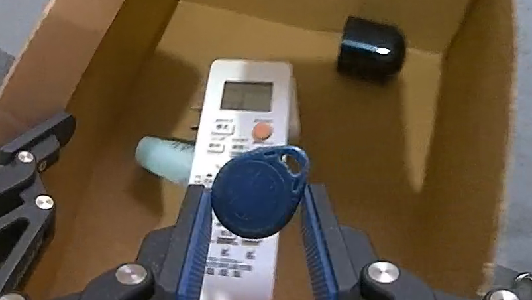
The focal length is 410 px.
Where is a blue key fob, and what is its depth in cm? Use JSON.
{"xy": [261, 192], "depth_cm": 12.9}
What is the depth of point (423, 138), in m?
0.244
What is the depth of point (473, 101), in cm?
18.2
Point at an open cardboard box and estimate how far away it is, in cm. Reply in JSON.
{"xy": [503, 96], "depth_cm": 14.2}
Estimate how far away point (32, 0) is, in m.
0.335
